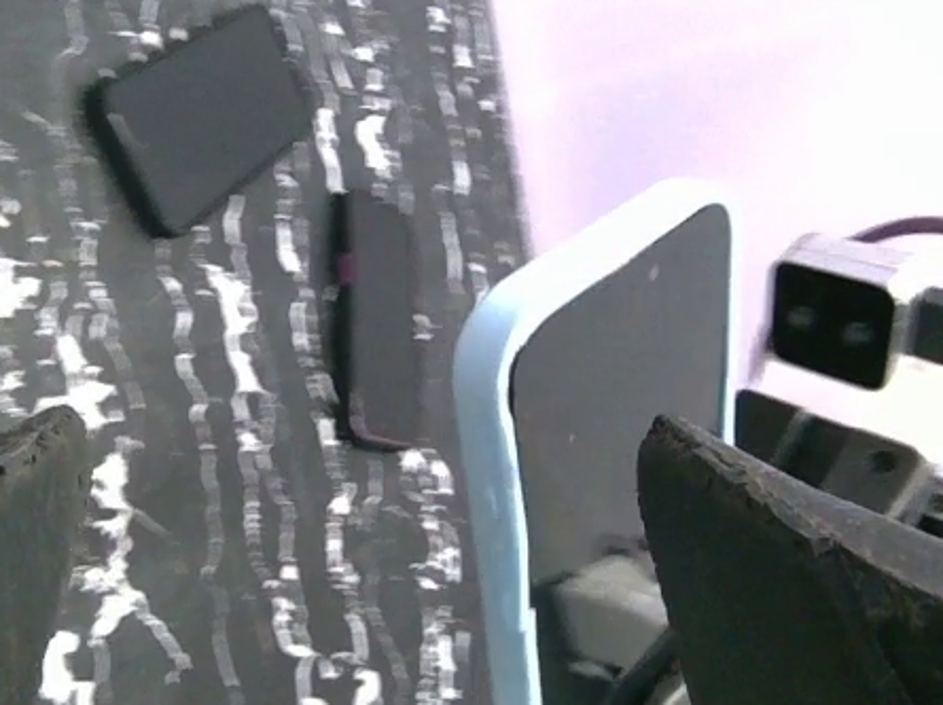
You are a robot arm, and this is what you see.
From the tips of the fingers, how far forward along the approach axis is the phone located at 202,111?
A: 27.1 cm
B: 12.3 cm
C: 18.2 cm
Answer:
A
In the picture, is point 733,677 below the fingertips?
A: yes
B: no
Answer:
A
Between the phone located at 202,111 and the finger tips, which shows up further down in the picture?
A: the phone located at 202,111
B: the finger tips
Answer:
B
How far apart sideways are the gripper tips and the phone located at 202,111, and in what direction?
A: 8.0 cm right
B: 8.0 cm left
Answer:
B
